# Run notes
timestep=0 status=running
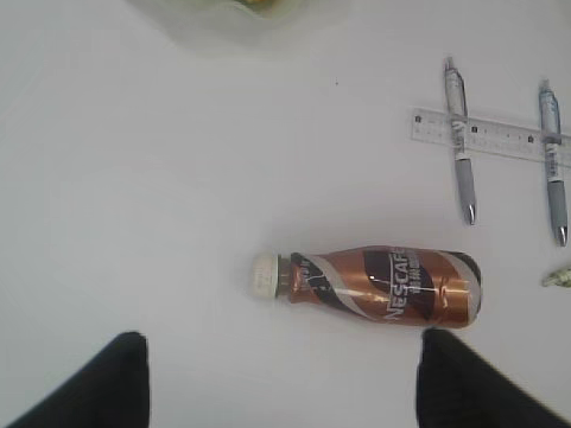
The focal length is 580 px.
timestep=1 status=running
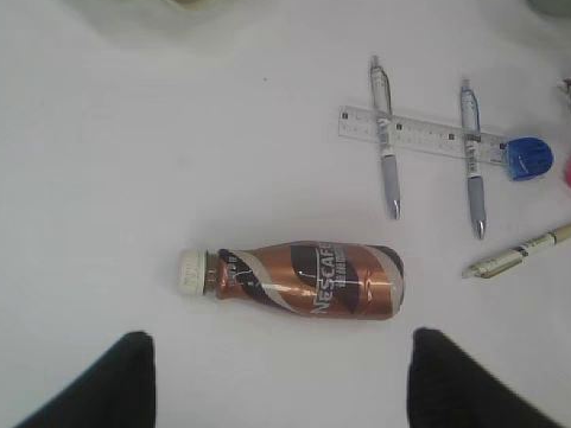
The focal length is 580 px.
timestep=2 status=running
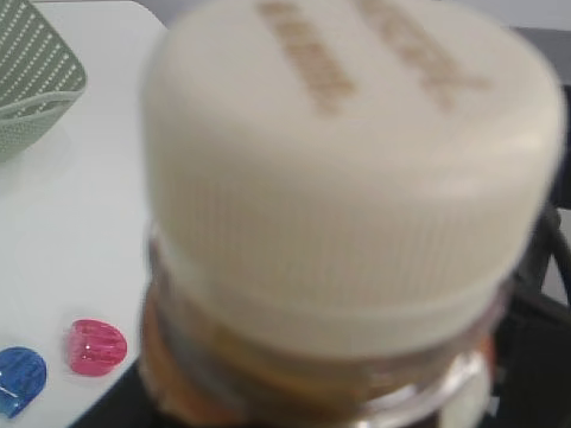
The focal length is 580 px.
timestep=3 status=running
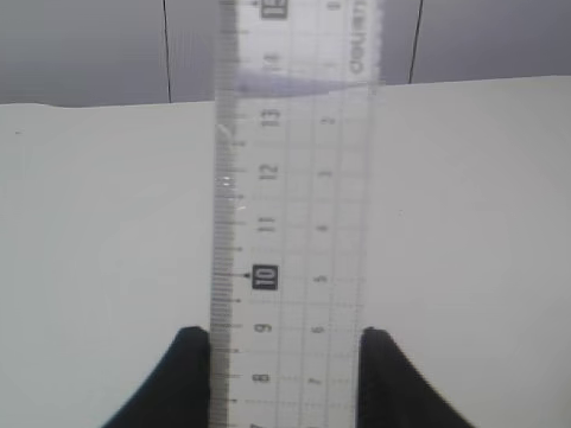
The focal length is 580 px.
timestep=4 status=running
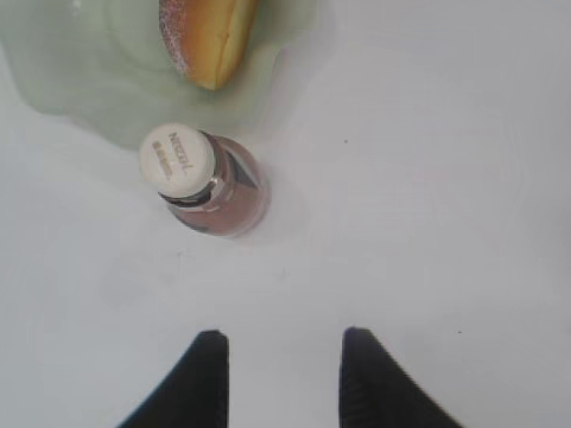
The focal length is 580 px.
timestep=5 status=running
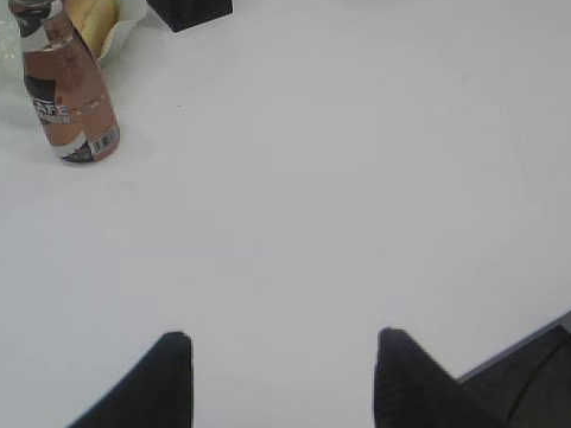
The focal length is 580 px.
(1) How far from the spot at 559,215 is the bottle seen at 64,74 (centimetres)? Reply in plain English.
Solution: The direct distance between the bottle seen at 64,74 and the spot at 559,215 works out to 38.7cm.
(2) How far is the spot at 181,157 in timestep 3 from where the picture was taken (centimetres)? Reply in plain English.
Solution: The camera sees the spot at 181,157 in timestep 3 at a depth of 59.7cm.
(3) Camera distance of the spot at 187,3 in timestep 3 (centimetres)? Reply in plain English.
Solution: Along the camera's viewing axis, the spot at 187,3 in timestep 3 is 80.5cm out.
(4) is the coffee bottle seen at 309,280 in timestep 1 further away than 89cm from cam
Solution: no
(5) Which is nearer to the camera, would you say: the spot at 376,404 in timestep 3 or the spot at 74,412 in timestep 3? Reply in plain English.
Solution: Depth-wise, of the spot at 376,404 in timestep 3 and the spot at 74,412 in timestep 3, the nearer is the spot at 376,404 in timestep 3.
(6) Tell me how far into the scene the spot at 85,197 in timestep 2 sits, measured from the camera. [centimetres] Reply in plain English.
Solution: The spot at 85,197 in timestep 2 has a depth from the camera of 51.0cm.
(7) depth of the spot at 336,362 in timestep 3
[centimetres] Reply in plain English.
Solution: Relative to the camera, the spot at 336,362 in timestep 3 sits at a depth of 11.4cm.
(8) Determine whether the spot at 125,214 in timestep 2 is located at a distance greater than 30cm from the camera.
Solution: yes
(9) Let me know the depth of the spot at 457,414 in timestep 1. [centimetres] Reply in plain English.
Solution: The camera depth at the spot at 457,414 in timestep 1 is 9.4cm.
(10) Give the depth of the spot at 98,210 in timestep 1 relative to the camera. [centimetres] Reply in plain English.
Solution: The picture puts the spot at 98,210 in timestep 1 at a depth of 44.0cm.
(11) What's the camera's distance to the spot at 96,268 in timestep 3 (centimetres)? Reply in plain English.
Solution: The spot at 96,268 in timestep 3 has a depth from the camera of 42.3cm.
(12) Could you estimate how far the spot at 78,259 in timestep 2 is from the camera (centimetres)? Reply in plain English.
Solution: The z-distance from the camera to the spot at 78,259 in timestep 2 is 46.4cm.
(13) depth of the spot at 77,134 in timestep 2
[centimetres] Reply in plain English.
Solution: From where the picture was taken, the spot at 77,134 in timestep 2 is about 55.3cm away.
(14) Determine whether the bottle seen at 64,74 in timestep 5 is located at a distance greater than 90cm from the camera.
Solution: no
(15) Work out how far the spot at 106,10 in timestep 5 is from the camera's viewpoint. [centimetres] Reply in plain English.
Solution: The camera is separated from the spot at 106,10 in timestep 5 by 56.4cm.
